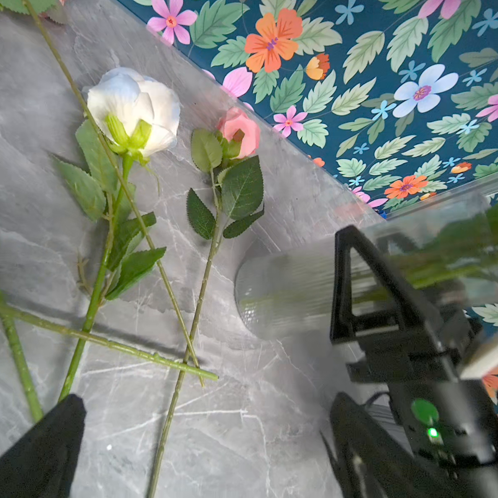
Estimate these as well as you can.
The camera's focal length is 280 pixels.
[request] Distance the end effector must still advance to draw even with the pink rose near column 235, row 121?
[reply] The axial distance from the jaws to the pink rose near column 235, row 121 is 11 in.
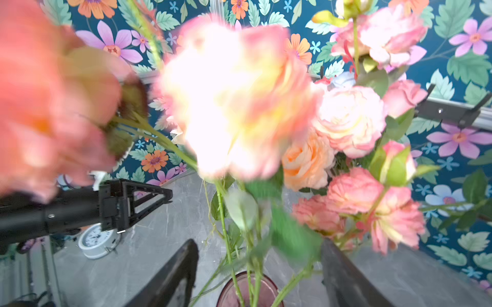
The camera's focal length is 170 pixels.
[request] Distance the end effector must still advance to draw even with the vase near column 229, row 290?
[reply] The axial distance from the jaws to the vase near column 229, row 290 is 3 in.
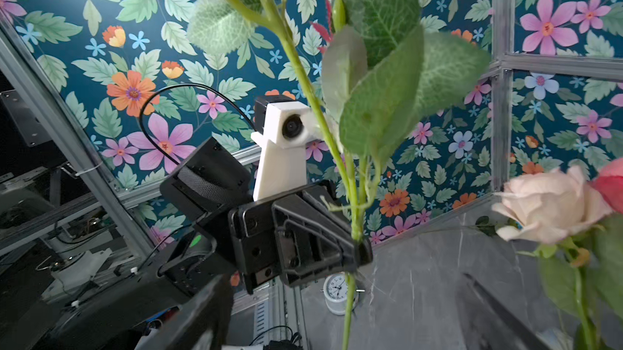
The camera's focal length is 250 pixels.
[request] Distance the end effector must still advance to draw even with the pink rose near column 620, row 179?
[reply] The axial distance from the jaws to the pink rose near column 620, row 179 is 4 in.
